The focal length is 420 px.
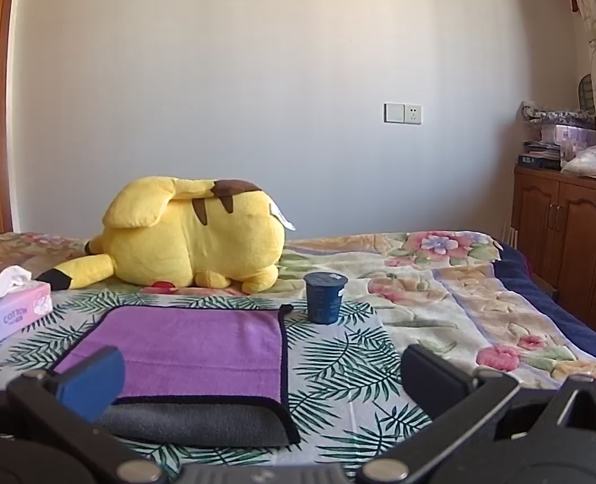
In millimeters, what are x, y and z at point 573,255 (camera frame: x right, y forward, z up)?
(1049, 1343, -47)

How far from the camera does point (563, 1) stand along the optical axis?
1587 mm

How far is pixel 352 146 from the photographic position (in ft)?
5.879

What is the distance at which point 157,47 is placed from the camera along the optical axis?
166.7cm

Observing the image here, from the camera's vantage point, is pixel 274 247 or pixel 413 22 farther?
pixel 413 22

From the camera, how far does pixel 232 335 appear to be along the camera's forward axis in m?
0.570

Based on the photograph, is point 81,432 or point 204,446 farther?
point 204,446

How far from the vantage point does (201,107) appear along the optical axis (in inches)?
68.63

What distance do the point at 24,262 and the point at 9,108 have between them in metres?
1.370

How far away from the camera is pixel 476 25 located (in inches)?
64.92

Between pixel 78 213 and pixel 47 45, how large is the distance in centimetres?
87.9

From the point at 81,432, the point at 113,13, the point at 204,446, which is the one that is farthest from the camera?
the point at 113,13

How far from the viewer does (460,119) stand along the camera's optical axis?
1.757 m

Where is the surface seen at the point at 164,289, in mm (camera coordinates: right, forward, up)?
(-257, 782, -93)

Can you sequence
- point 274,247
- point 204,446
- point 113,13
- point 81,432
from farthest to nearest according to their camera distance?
point 113,13, point 274,247, point 204,446, point 81,432

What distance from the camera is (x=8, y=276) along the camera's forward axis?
0.522 m

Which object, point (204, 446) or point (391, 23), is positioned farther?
point (391, 23)

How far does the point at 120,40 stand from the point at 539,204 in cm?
200.1

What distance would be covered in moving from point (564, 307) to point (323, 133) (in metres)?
1.236

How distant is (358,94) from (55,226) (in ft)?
5.221

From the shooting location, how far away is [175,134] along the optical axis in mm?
1769

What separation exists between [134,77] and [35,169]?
698 millimetres

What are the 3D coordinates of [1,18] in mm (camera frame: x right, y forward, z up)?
(-1450, 1477, 1141)
